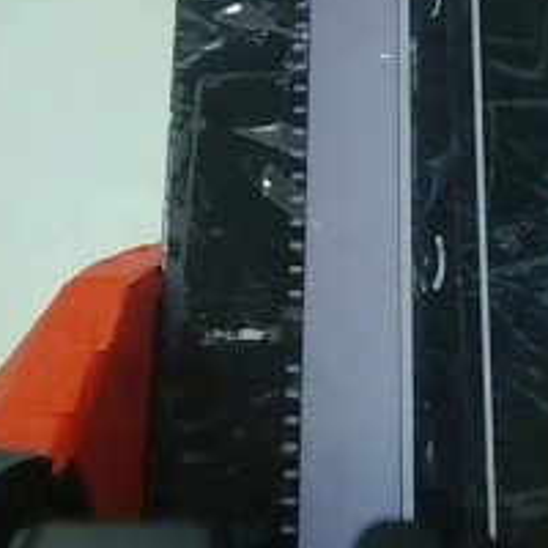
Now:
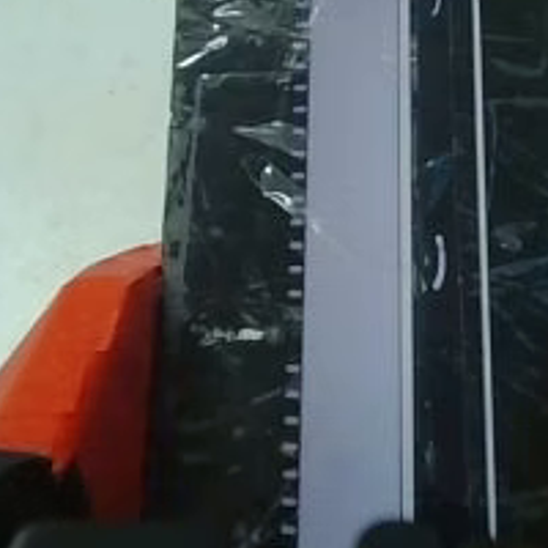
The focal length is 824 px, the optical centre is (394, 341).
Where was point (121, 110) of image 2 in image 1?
hidden
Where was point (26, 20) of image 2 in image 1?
hidden
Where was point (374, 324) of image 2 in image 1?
moved
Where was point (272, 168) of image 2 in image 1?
moved
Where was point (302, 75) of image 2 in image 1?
moved
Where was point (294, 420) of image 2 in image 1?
moved
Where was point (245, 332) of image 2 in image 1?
moved
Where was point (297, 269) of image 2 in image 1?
moved
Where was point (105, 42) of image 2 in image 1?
hidden
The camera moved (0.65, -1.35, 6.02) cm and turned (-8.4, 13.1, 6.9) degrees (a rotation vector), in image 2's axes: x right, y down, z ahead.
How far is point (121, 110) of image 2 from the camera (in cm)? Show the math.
Match in image 1: hidden, so can't triangulate
Depth by eye ≈ 18.1 cm
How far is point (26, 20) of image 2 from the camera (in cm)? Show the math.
Match in image 1: hidden, so can't triangulate
Depth by eye ≈ 19.5 cm
